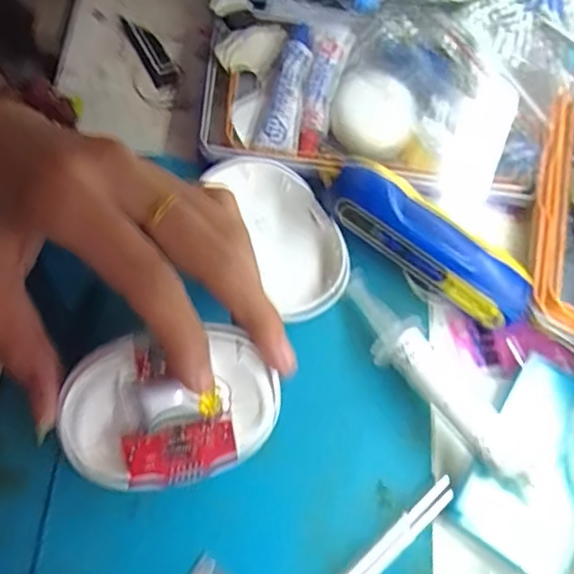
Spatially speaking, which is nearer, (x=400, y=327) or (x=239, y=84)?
(x=400, y=327)

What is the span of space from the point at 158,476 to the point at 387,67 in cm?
25.3

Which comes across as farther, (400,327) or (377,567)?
(400,327)

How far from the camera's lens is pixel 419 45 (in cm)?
36.3

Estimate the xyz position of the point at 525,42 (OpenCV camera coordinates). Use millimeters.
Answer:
(129, -132, 331)

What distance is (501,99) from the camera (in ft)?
1.097

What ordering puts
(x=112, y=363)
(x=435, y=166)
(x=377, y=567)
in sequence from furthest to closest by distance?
(x=435, y=166) → (x=377, y=567) → (x=112, y=363)

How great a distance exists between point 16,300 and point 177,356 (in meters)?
0.067

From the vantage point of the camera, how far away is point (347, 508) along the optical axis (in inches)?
10.82

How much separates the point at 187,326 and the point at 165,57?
20.4cm

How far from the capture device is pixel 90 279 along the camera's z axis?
11.25 inches

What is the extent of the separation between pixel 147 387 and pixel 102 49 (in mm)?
220

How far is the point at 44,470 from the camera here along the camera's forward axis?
0.259 metres

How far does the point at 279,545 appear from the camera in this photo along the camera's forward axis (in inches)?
10.37

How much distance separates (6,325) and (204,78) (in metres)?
0.185

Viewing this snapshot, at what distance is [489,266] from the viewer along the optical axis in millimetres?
291

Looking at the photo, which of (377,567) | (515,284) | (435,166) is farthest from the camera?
(435,166)

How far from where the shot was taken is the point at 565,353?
0.986 feet

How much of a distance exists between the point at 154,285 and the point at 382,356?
123 mm

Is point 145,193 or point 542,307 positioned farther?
point 542,307

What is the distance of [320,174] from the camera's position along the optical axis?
32.2 centimetres

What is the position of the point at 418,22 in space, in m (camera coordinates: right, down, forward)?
(0.077, -0.155, 0.359)

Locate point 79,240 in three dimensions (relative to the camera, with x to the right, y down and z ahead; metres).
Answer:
(-0.073, -0.017, 0.217)
